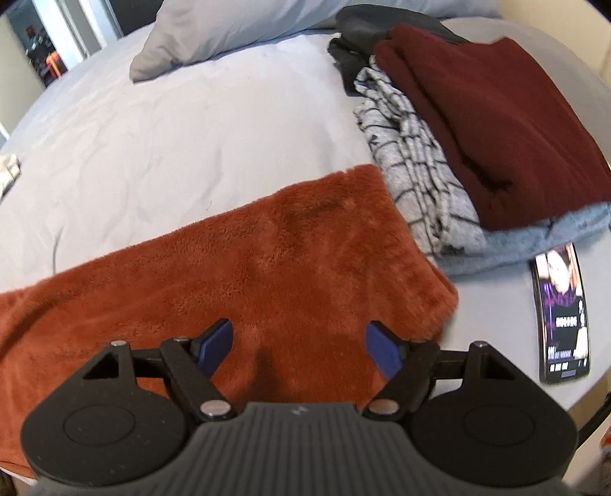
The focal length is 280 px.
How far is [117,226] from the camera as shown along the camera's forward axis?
0.293 m

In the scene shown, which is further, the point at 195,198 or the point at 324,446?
the point at 195,198

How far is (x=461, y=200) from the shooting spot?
0.178 meters

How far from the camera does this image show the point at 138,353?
3.24 inches

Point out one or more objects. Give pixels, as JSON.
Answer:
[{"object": "orange fleece", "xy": [248, 275]}]

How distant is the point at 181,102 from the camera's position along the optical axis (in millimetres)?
393

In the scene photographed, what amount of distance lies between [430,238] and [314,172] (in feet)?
0.477

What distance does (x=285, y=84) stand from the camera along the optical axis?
1.232 feet

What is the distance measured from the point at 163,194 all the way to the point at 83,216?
0.143m

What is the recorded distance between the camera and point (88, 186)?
33.7 centimetres

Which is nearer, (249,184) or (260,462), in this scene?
(260,462)

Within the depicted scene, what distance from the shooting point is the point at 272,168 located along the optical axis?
300mm

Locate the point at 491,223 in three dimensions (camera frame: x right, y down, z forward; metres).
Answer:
(0.130, -0.024, 0.165)

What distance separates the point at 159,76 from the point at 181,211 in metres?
0.426

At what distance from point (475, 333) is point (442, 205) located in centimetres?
11.4

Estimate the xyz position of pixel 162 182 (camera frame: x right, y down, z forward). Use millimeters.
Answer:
(-174, -93, 313)

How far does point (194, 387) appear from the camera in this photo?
0.209ft

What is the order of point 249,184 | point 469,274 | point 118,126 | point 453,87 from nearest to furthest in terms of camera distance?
point 453,87 < point 469,274 < point 249,184 < point 118,126
